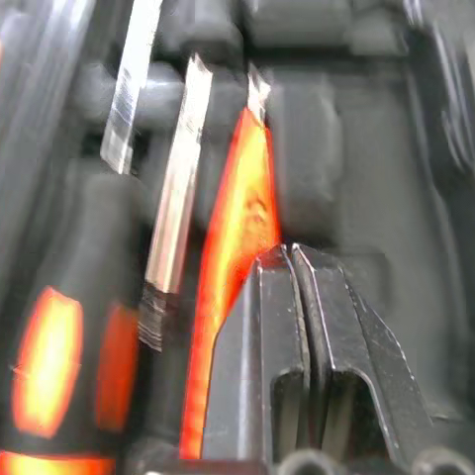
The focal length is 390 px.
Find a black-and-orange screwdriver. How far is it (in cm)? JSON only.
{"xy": [76, 356], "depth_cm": 8.9}
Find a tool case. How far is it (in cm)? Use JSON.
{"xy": [393, 341], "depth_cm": 8.5}
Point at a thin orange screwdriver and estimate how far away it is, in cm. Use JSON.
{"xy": [243, 230], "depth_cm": 10.0}
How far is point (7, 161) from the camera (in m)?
0.109
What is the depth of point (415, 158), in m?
0.128
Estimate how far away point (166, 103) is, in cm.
12.0
